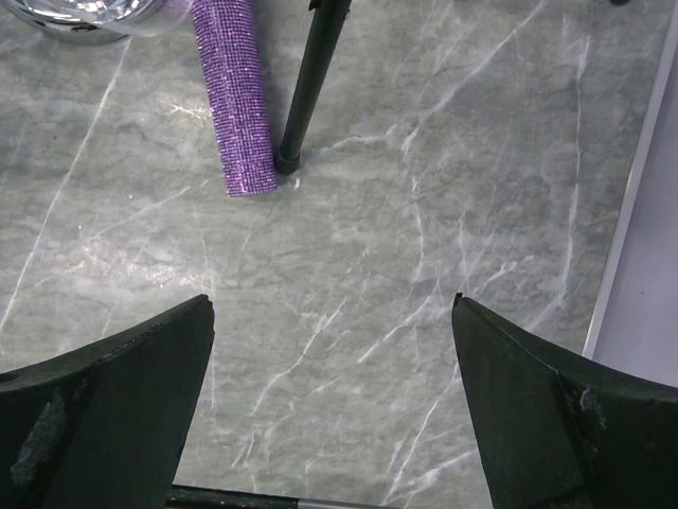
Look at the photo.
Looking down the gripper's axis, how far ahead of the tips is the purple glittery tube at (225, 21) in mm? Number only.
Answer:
203
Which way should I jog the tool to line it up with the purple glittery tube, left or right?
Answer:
left
